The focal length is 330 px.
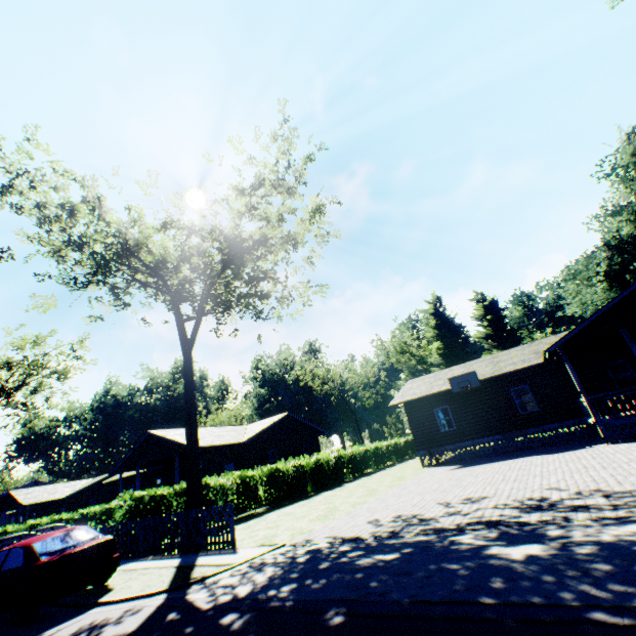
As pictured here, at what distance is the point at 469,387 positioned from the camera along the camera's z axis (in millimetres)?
20594

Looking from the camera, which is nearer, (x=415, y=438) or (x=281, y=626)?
(x=281, y=626)

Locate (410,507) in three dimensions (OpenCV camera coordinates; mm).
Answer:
(2948, 6074, 10423)

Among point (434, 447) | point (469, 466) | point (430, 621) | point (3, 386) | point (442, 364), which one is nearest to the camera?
point (430, 621)

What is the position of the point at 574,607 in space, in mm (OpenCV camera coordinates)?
(2676, 3035, 3391)

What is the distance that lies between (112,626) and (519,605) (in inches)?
268

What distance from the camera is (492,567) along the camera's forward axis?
464cm

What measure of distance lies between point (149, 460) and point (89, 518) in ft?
85.0

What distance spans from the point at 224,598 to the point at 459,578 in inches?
166

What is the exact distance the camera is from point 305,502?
1802 centimetres

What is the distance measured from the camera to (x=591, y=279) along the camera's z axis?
103 feet

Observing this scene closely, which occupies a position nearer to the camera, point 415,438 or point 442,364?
point 415,438

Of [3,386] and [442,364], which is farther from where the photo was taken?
[442,364]

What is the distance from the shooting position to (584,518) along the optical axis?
5.96m

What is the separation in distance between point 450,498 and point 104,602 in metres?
9.54

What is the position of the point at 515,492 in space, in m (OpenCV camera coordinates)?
(5.62, 4.97, 9.25)

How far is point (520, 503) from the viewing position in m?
7.96

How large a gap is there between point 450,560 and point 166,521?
422 inches

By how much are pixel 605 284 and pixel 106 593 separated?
4150 cm

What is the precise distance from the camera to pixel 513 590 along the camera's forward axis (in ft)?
13.0

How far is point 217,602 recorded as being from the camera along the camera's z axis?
19.3 feet

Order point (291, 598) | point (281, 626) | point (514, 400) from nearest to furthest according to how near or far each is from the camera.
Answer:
point (281, 626)
point (291, 598)
point (514, 400)

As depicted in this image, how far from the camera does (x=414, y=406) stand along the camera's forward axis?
23764 millimetres
